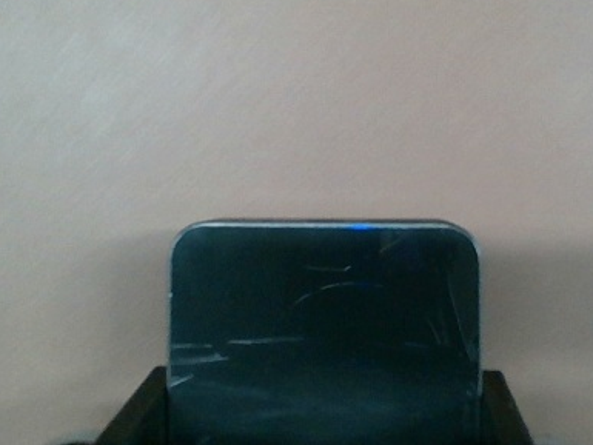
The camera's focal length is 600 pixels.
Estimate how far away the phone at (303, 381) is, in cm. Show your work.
True span ≈ 7.2 cm
Edge pixels: (168, 381), (479, 381)
Span in the image = 479 - 168 = 311 px
Distance = focal length * true span / span in the image = 600 * 7.2 / 311 = 13.9 cm
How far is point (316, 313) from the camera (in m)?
0.137
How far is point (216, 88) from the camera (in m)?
0.172
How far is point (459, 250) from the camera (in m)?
0.138
